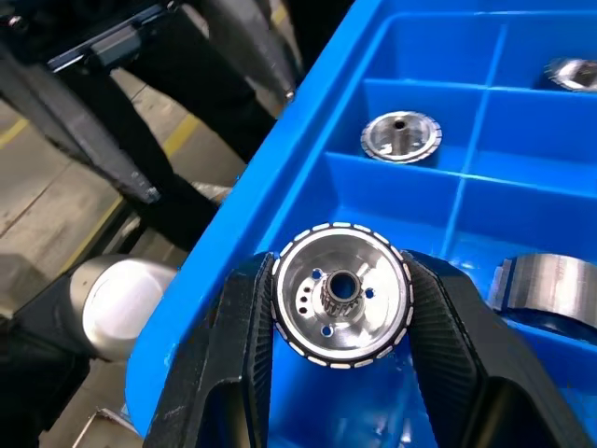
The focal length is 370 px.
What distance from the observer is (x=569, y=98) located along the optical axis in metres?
0.141

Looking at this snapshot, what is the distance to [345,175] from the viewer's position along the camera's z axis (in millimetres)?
153

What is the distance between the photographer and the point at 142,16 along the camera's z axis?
0.450 ft

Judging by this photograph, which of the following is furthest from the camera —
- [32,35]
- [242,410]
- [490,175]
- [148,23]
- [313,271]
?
[490,175]

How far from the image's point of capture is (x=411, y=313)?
0.286ft

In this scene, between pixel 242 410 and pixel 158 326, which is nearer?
pixel 242 410

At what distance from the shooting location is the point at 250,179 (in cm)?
12.9

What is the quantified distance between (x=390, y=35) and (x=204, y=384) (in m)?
0.185

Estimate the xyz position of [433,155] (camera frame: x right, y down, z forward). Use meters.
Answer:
(0.061, -0.030, 0.160)

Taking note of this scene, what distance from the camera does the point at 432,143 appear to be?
0.513 ft

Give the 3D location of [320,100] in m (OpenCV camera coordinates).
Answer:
(0.010, -0.049, 0.146)

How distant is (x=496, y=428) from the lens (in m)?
0.062

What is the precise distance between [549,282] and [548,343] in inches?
0.83

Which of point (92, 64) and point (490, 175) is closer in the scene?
point (92, 64)

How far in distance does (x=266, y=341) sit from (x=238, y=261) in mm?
45

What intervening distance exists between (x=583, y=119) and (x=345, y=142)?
3.68 inches

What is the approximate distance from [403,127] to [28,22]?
0.143 m

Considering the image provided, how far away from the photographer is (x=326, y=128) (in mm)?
151

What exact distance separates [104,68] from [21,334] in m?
0.239

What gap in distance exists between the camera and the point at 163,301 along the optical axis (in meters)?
0.111

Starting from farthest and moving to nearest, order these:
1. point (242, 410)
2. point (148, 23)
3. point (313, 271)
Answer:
point (148, 23), point (313, 271), point (242, 410)

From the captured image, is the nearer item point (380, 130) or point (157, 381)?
point (157, 381)

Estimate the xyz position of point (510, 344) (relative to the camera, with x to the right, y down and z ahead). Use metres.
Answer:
(0.037, 0.020, 0.062)
